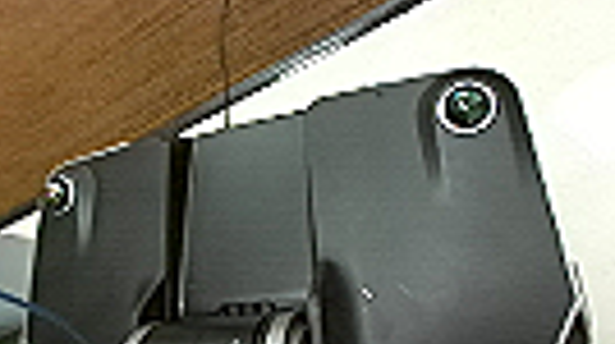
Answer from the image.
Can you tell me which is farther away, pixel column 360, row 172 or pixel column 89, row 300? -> pixel column 89, row 300
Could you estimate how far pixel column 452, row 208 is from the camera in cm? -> about 40.2 cm
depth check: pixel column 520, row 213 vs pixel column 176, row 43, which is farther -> pixel column 176, row 43
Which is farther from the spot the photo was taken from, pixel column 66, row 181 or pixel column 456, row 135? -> pixel column 66, row 181
